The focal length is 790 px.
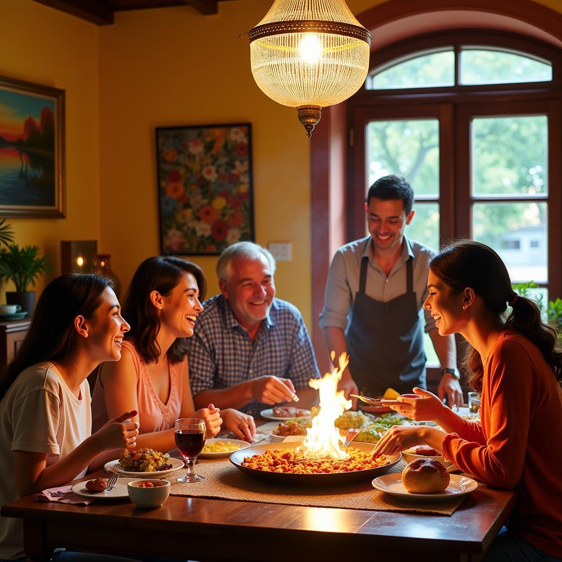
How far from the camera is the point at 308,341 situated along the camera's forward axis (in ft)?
11.4

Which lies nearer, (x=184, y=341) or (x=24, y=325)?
(x=184, y=341)

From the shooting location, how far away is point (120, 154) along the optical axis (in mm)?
5066

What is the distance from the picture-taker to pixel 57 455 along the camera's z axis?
2174 millimetres

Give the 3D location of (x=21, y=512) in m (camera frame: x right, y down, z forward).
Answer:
(-0.62, 0.55, 1.88)

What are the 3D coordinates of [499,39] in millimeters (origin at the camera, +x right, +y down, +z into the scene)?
(1283, -1415, 4625)

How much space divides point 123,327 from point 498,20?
3100 millimetres

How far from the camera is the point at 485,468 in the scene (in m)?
1.98

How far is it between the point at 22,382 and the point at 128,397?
1.63 feet

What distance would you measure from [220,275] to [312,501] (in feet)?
5.26

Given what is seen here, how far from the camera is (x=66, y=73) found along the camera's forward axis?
479 centimetres

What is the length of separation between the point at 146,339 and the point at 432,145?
105 inches

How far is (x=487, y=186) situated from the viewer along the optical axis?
4738 millimetres

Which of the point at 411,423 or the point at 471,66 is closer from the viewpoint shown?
the point at 411,423

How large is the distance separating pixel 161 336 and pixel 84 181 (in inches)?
96.4

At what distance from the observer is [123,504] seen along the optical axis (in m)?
1.91

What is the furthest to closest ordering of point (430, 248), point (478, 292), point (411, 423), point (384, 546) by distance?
point (430, 248), point (411, 423), point (478, 292), point (384, 546)

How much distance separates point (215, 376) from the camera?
131 inches

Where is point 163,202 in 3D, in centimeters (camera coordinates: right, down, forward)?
(-74, -49, 495)

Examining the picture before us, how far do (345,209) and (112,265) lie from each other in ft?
5.09

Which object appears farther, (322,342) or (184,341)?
(322,342)

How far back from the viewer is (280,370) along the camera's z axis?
11.1ft

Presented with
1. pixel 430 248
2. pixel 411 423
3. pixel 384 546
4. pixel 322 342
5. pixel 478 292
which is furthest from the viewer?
pixel 322 342
